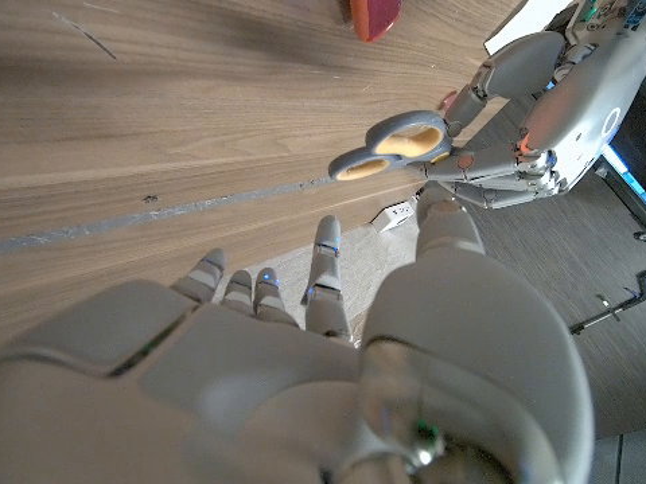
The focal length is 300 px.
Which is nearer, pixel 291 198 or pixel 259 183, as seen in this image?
pixel 259 183

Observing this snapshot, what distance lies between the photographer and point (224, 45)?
256mm

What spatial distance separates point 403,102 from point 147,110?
37.2 centimetres

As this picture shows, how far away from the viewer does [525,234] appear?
5.762ft

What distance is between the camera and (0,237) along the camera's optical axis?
11.30 inches

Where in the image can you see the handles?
(393,145)

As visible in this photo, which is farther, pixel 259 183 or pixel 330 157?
pixel 330 157

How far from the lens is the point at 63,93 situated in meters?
0.223

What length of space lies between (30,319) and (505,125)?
211.7cm

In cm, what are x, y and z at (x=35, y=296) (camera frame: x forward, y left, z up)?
(37.7, 34.6, -6.1)

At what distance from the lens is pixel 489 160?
0.757ft

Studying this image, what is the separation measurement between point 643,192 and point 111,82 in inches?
84.37

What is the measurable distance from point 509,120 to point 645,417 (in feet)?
5.725

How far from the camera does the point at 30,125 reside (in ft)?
0.747

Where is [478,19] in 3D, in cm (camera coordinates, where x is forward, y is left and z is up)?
(41.7, -21.8, 28.7)

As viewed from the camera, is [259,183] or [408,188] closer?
[259,183]

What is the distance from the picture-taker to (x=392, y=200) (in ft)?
3.062

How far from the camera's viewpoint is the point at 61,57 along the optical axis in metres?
0.206
